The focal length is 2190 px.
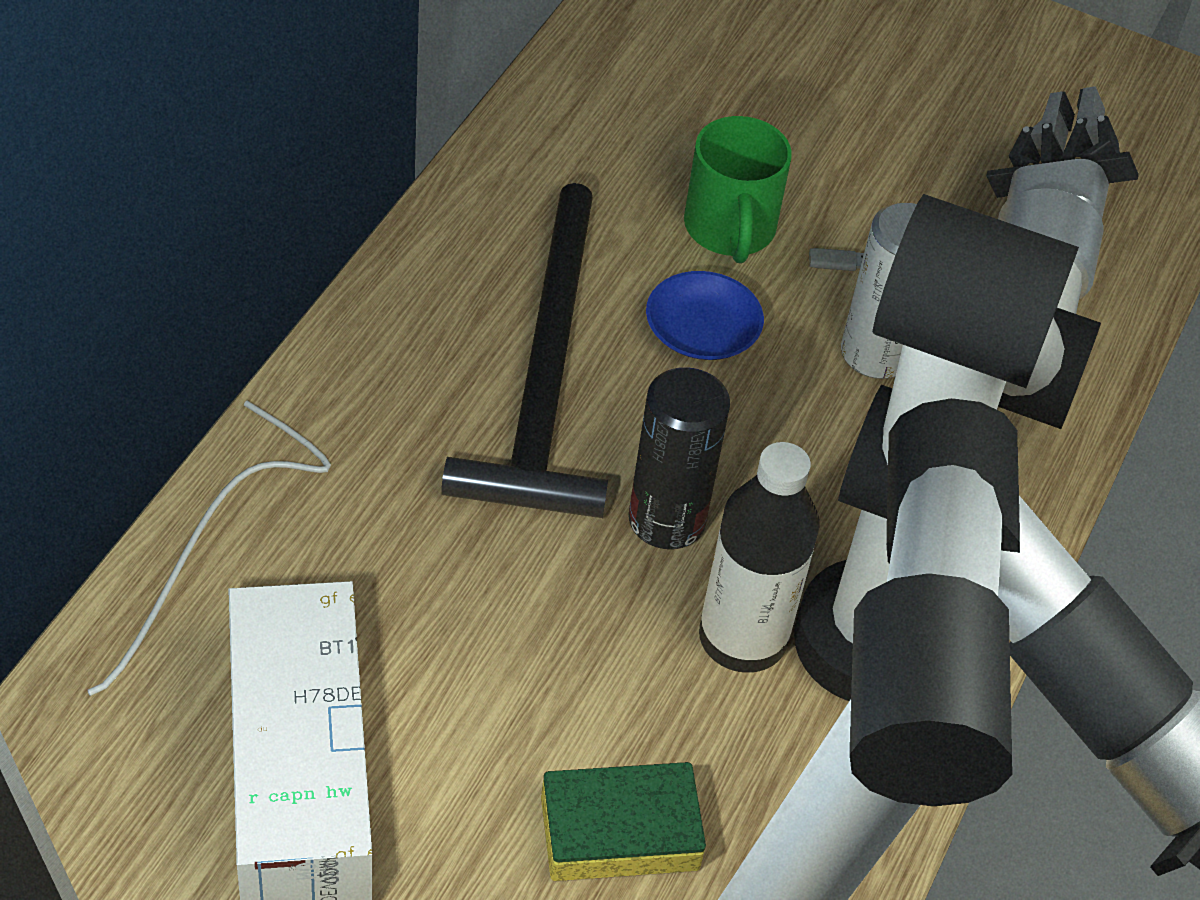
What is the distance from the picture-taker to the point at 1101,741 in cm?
99.9

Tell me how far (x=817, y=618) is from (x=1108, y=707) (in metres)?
0.425

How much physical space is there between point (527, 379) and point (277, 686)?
0.336 m

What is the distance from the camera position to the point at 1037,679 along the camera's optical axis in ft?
3.309

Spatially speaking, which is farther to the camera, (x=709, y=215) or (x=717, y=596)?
(x=709, y=215)

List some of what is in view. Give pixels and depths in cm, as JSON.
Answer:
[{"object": "hammer", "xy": [541, 391], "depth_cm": 151.7}, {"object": "sponge", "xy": [622, 821], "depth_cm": 130.8}]

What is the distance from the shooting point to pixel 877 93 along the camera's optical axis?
1777mm

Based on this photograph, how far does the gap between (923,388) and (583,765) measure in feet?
1.191

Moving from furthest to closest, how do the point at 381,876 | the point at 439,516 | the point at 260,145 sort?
the point at 260,145, the point at 439,516, the point at 381,876

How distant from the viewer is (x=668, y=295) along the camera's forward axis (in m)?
1.605

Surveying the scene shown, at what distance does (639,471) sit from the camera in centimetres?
143.1

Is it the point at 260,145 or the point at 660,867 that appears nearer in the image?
the point at 660,867

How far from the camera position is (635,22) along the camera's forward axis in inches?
71.11

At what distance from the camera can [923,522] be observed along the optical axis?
943mm

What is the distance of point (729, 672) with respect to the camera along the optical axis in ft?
4.647

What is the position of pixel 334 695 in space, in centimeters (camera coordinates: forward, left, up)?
(129.0, 15.7, -14.5)

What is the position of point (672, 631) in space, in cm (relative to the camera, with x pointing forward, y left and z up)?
(143.2, -4.7, -11.9)

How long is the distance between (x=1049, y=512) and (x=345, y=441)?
490mm
